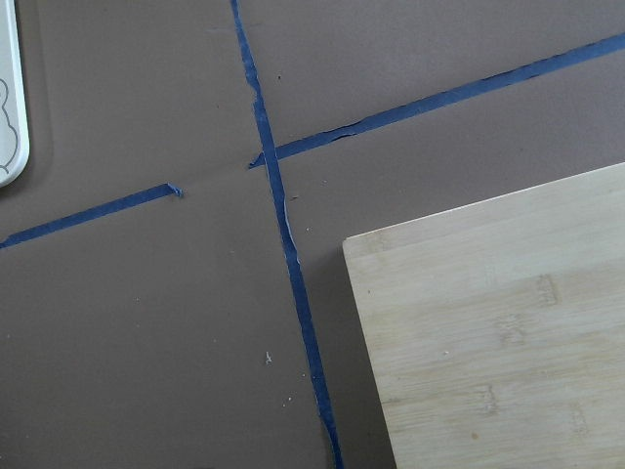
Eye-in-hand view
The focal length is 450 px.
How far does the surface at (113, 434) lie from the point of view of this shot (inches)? 14.2 inches.
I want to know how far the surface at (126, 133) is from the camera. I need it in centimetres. 38.7 centimetres.
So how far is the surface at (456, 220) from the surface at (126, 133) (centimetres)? 28.1 centimetres.
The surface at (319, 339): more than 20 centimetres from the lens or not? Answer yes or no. Yes.
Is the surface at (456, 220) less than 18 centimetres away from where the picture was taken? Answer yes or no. No.
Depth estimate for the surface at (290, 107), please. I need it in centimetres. 34.9 centimetres.
